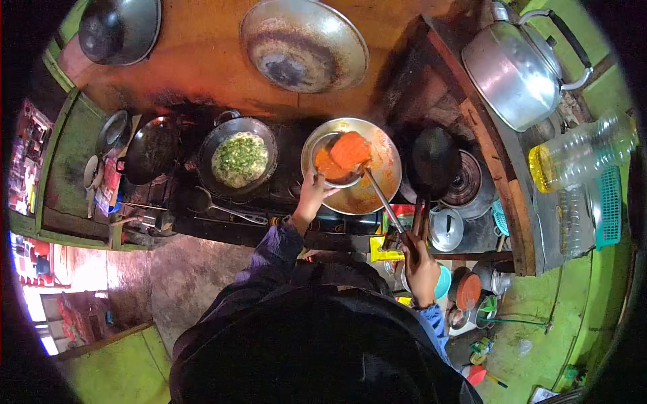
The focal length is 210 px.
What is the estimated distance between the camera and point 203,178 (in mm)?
680

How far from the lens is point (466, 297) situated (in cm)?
126.6

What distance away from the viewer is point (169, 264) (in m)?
1.228

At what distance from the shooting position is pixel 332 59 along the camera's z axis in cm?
37.4

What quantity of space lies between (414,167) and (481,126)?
1.472 feet

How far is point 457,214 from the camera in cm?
81.8

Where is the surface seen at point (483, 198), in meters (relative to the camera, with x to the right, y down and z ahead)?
(0.705, 0.003, 0.752)

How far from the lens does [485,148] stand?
31.5cm

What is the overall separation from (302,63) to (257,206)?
0.512m

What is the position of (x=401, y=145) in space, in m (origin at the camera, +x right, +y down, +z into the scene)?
(0.280, -0.198, 0.742)

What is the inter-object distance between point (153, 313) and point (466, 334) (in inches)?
114.24

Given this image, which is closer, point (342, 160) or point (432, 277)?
point (432, 277)

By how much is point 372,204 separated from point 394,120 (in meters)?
0.330

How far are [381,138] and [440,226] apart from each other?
466mm

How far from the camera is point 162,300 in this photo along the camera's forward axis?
114.4 centimetres

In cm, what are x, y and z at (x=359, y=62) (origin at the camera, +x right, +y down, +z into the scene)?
(7.2, -30.9, 39.9)

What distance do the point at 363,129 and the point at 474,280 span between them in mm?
1511

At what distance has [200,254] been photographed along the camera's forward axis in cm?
132.2

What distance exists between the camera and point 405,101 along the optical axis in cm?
67.4
